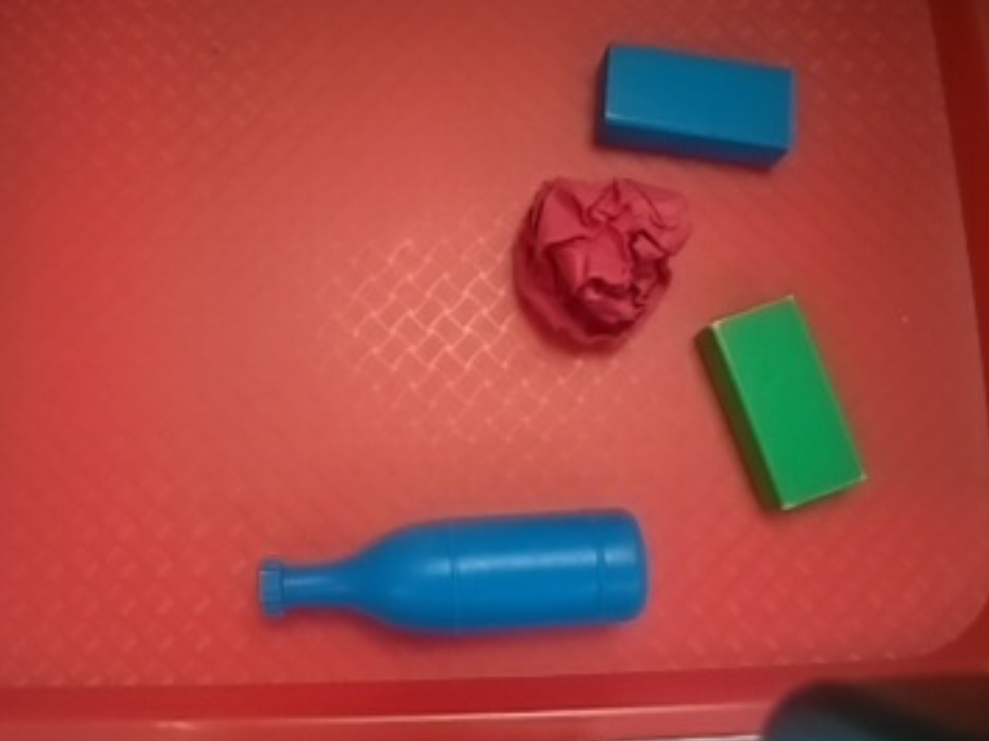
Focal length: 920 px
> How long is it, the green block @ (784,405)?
The overall length of the green block @ (784,405) works out to 6.1 cm.
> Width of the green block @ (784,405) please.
The green block @ (784,405) is roughly 3.4 cm across.
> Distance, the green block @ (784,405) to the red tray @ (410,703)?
Between the green block @ (784,405) and the red tray @ (410,703), the distance is 14.5 cm.
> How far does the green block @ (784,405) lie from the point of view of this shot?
The green block @ (784,405) has a depth from the camera of 27.9 cm.
